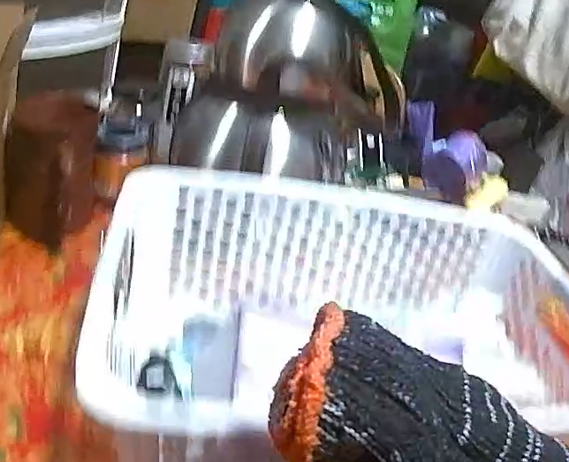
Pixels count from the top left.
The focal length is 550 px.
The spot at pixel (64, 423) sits 31 centimetres from the camera.
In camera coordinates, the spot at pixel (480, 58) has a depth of 115 centimetres.
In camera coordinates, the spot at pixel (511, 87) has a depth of 104 centimetres.
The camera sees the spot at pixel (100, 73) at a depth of 57 centimetres.
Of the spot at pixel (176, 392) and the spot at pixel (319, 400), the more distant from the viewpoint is the spot at pixel (176, 392).
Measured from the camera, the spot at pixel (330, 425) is 11 centimetres away.
